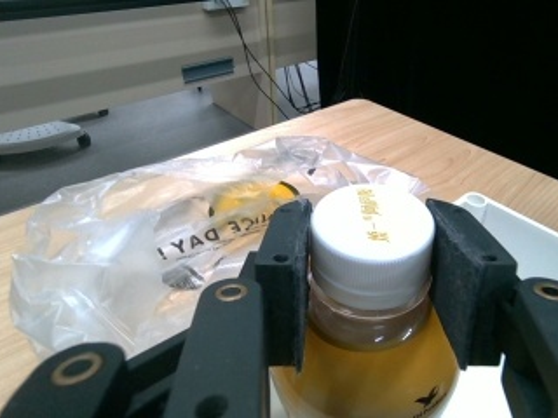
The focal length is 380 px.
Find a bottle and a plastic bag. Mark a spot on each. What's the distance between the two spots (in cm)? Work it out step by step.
Bottle: at (381, 368), depth ≈ 8.1 cm
Plastic bag: at (147, 232), depth ≈ 30.7 cm
Gap in the image plane ≈ 15.9 cm
Depth gap = 30.7 - 8.1 = 22.6 cm
Total distance = √(gap in the image plane² + depth gap²) = √(15.9² + 22.6²) = 27.6 cm
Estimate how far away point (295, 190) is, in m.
0.396
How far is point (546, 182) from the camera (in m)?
0.494
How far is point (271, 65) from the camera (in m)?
1.652
